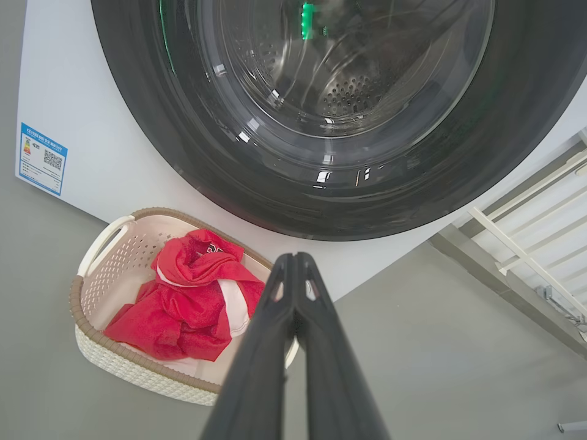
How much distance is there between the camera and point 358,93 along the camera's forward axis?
0.369m

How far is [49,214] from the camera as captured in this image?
1.612 ft

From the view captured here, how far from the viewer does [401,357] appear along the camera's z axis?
2.607 ft

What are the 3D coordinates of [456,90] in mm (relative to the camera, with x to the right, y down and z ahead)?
(179, -143, 318)

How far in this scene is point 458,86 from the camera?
0.315 meters

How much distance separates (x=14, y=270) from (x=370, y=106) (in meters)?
0.547

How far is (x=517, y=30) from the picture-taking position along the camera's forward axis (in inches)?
10.36

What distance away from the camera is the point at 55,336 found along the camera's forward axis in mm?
398

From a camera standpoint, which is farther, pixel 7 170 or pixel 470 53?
pixel 7 170

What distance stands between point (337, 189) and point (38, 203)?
501 millimetres

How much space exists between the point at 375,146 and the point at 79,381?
498mm

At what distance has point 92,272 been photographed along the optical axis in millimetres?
357

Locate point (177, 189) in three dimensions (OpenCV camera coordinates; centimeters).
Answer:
(-17.8, -4.8, 45.6)

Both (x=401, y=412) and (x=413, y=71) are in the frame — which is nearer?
(x=413, y=71)

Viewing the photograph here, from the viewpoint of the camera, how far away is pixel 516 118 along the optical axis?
30.2 centimetres

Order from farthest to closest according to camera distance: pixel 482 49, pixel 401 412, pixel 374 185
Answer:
pixel 401 412
pixel 374 185
pixel 482 49

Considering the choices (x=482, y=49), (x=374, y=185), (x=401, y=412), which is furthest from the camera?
(x=401, y=412)

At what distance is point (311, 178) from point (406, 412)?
0.623 metres

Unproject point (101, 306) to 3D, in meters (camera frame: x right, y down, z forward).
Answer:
(-0.275, 0.124, 0.424)

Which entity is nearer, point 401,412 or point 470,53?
point 470,53

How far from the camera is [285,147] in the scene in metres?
0.407

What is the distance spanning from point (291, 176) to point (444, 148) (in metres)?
0.188

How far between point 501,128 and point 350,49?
0.622 ft
